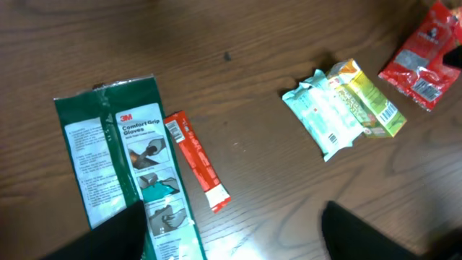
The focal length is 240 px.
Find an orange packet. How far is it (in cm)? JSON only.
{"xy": [177, 123], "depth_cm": 34.6}
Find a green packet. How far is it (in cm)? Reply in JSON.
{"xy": [111, 118], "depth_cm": 32.7}
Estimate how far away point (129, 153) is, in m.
0.32
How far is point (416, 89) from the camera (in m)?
0.41
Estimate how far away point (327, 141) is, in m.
0.37
